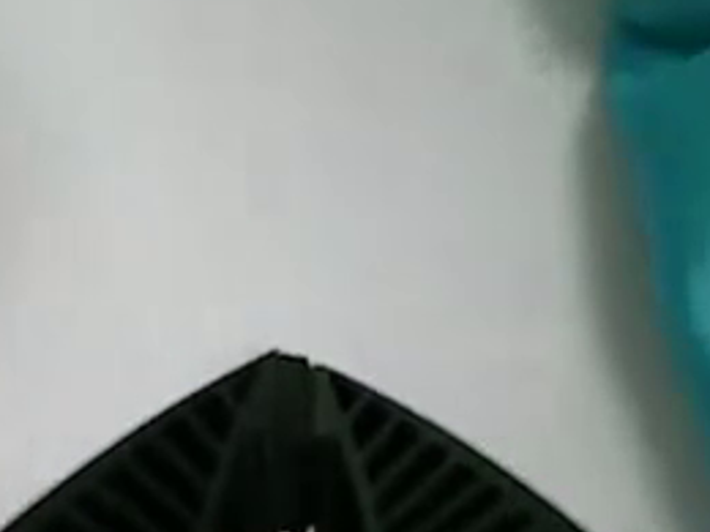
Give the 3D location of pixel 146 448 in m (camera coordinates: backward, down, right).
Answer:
(-0.114, 0.017, -0.019)

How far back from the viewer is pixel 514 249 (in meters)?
0.205

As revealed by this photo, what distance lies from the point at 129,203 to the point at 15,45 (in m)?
0.033

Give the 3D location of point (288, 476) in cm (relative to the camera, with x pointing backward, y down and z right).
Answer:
(-11.9, 2.0, -0.6)

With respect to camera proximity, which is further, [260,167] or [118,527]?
[260,167]

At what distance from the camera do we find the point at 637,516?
0.212m

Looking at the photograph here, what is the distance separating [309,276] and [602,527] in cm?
6.6

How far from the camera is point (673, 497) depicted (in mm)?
211

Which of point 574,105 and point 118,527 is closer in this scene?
point 118,527

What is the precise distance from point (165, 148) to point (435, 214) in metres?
0.047

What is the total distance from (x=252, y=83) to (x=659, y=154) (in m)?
0.068

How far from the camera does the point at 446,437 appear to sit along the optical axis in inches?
4.57

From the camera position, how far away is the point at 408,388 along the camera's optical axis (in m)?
0.211

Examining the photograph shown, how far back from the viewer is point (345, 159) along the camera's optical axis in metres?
0.205

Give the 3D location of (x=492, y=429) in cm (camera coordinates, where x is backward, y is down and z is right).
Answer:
(-21.1, 2.8, 2.4)

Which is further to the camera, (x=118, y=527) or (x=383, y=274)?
(x=383, y=274)

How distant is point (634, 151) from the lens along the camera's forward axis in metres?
0.200

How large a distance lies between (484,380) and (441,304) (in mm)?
15

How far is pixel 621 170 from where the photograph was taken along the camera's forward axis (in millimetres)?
202

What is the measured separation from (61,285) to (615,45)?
0.102 m

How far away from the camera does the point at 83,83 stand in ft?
0.681
